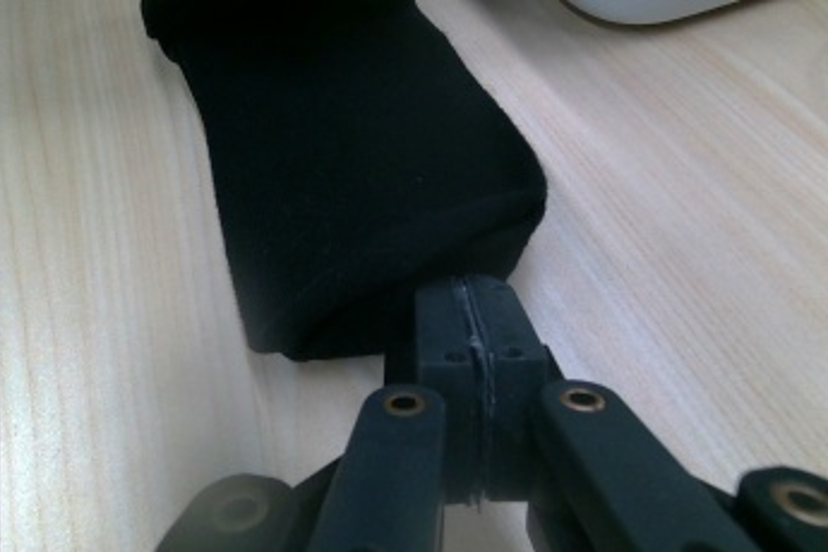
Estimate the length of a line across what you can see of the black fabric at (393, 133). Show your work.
Physical size ≈ 7.5 cm
Edges: (217, 191), (493, 101)
Size in pixels = √((493 - 217)² + (191 - 101)²) = 290 px
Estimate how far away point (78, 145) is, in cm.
16.6
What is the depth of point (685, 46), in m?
0.169
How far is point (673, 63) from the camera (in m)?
0.165
